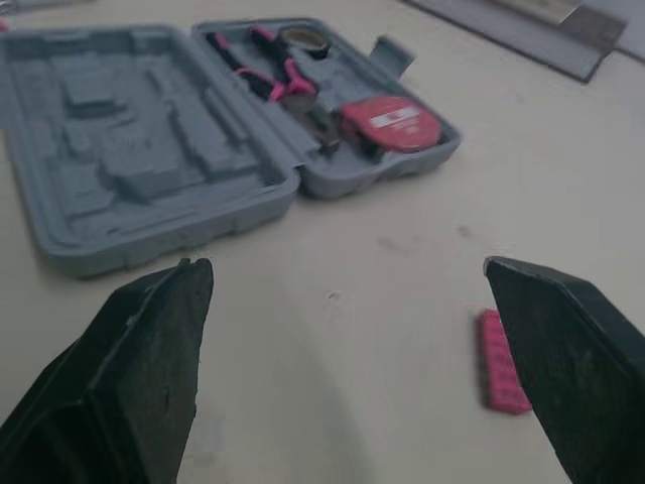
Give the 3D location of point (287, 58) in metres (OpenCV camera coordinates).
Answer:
(-0.026, -0.134, 0.298)

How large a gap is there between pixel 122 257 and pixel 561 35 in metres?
0.553

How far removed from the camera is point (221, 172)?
0.216 metres

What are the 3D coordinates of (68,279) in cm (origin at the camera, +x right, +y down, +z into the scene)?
(-10.8, 1.7, 16.8)

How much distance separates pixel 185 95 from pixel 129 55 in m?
0.055

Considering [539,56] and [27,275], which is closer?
[27,275]

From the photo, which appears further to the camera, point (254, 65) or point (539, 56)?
point (539, 56)

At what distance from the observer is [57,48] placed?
10.13 inches

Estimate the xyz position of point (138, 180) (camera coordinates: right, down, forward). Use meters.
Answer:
(-0.092, -0.029, 0.200)

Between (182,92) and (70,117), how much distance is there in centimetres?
7.6

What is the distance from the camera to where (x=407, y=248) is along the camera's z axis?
0.760ft

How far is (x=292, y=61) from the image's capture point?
11.78 inches

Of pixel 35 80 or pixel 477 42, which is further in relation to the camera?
pixel 477 42

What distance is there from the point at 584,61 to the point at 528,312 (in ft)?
1.656

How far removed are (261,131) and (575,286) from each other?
0.656 feet

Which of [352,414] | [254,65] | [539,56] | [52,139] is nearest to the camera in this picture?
[352,414]

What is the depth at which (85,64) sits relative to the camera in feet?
0.870

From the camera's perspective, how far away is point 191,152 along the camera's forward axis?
0.223m

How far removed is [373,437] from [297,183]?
12.8 centimetres

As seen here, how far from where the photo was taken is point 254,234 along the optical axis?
0.211 m

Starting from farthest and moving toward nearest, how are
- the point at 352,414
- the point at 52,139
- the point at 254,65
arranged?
the point at 254,65, the point at 52,139, the point at 352,414

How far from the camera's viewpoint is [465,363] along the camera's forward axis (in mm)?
185

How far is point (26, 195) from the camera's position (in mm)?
179
